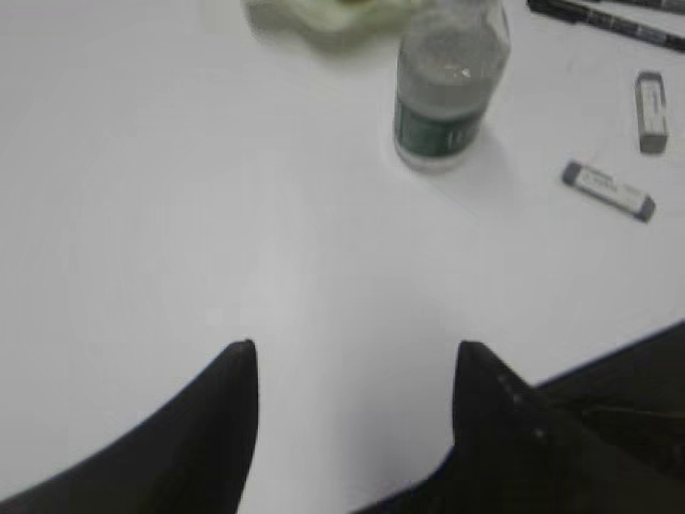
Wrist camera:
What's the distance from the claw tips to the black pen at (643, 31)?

0.401 m

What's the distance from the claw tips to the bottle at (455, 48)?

0.193 m

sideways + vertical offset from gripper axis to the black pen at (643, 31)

0.221 m to the right / 0.074 m up

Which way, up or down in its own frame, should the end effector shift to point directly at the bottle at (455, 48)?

up

